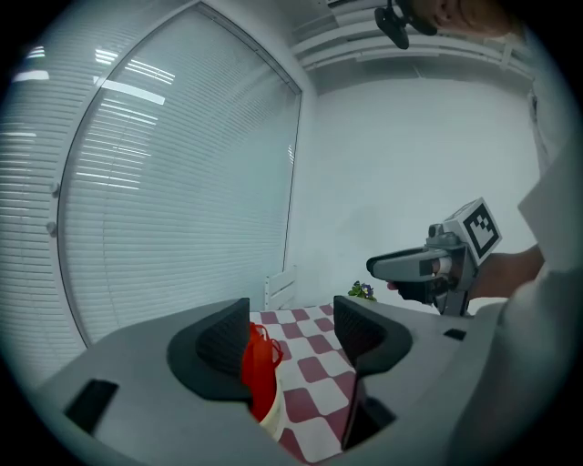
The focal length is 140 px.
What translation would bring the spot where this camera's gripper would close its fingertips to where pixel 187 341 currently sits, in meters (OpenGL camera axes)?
(-0.048, 0.011, 0.073)

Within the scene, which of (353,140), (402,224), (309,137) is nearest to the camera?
(402,224)

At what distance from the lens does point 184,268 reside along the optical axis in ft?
1.468

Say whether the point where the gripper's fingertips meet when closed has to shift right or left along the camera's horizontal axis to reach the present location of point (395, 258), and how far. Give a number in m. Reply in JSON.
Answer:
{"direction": "right", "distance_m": 0.125}

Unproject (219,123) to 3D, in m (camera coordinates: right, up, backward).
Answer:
(-0.317, 0.489, -0.481)

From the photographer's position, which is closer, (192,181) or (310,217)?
(192,181)

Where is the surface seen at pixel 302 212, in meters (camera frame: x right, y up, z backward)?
(0.095, 0.156, -1.081)

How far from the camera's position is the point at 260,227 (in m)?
0.771

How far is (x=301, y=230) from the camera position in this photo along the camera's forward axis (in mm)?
1097

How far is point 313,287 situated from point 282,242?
1.632 feet

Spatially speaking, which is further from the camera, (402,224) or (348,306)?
(402,224)

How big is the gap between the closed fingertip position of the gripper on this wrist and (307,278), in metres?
1.100

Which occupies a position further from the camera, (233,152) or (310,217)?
(310,217)

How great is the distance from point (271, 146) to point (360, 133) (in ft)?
2.572

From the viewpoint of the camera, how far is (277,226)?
2.892ft

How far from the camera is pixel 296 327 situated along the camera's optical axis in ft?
1.512

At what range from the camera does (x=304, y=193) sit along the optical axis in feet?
3.600

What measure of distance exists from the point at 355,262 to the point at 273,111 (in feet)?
3.925

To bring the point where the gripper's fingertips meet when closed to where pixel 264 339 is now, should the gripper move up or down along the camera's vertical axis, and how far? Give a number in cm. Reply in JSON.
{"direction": "down", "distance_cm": 10.7}

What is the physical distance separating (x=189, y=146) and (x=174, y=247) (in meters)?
0.385

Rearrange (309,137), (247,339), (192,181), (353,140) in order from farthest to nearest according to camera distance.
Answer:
(309,137), (353,140), (192,181), (247,339)

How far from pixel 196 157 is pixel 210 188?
0.455 feet

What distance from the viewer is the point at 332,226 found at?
1.063m

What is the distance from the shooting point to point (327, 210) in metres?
1.083

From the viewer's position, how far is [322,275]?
1081 millimetres

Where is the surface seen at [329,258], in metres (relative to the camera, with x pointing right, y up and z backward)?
(0.305, -0.214, -1.061)

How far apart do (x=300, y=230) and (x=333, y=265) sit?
0.381 meters
